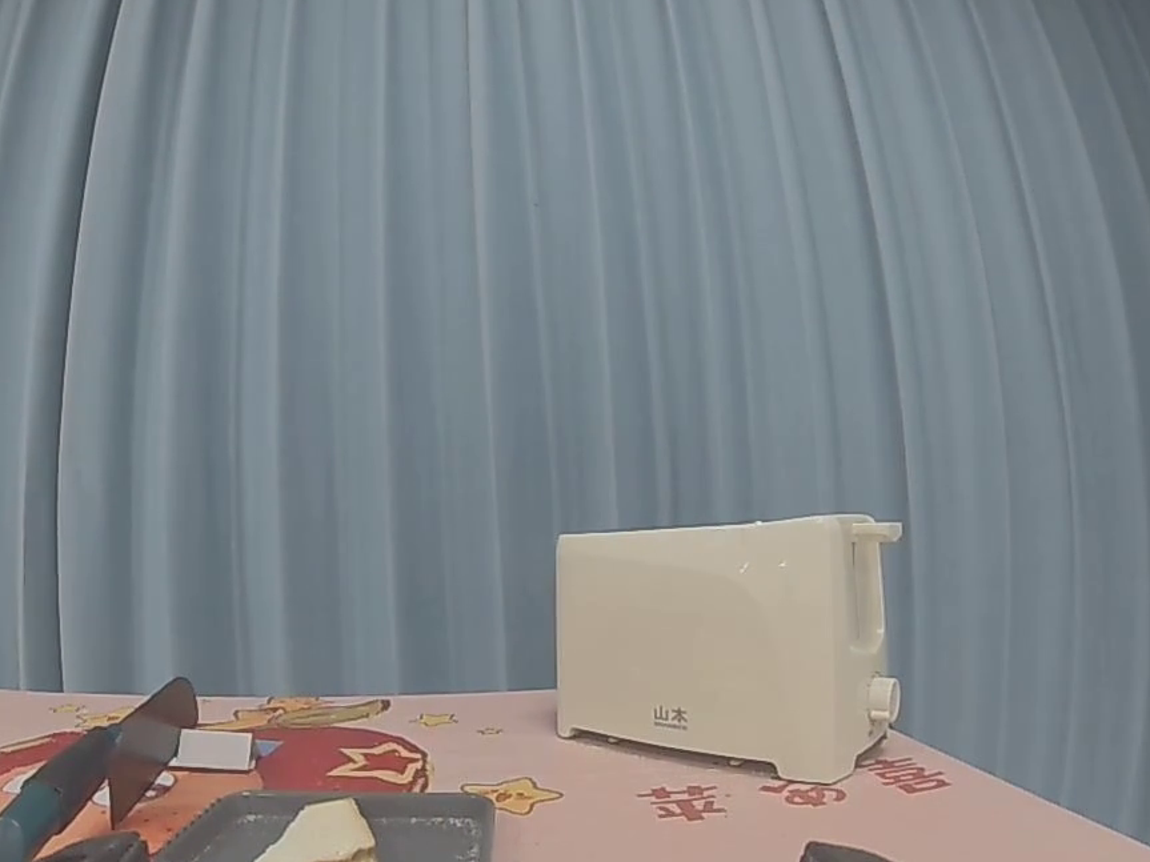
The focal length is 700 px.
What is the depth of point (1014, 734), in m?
1.144
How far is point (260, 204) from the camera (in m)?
1.242
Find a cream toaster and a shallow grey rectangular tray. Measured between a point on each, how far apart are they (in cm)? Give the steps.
Cream toaster: pixel (733, 641), depth ~ 41.7 cm
Shallow grey rectangular tray: pixel (431, 841), depth ~ 33.8 cm
Difference across the image ~ 20.2 cm
Depth difference = 41.7 - 33.8 = 7.9 cm
Distance = sqrt(difference across the image**2 + depth difference**2) = sqrt(20.2**2 + 7.9**2) = 21.7 cm
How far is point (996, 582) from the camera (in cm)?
116.8
